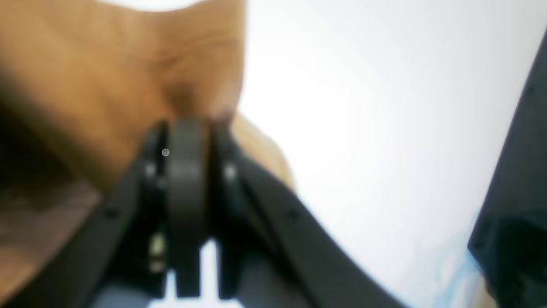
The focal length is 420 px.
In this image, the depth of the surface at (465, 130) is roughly 0.48 metres.
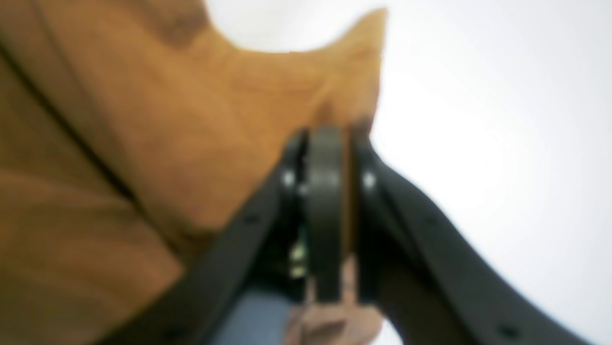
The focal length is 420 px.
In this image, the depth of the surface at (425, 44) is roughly 0.23 metres.
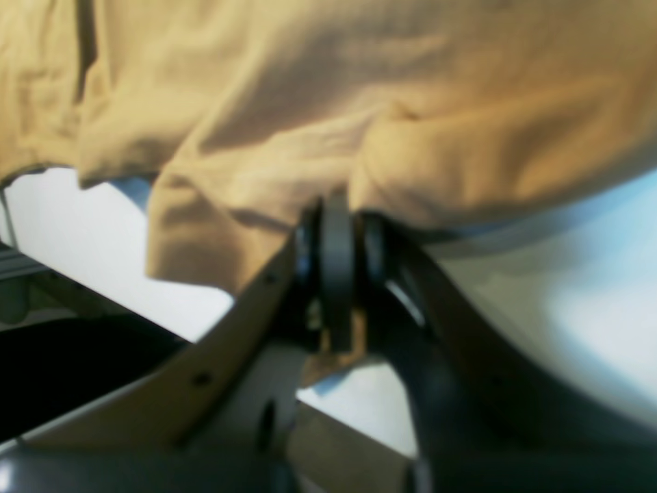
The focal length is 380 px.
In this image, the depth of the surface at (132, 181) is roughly 0.24 metres.
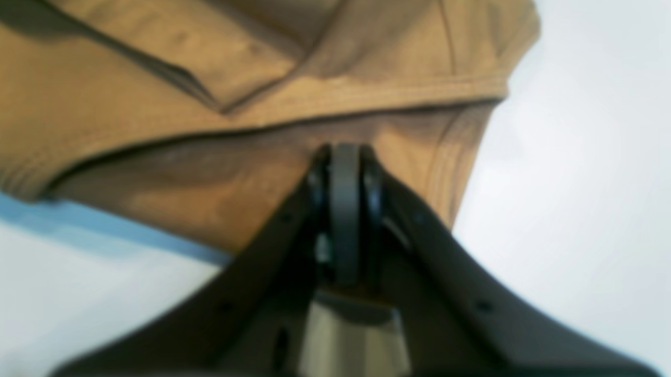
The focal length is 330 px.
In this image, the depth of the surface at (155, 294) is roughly 0.12 metres.
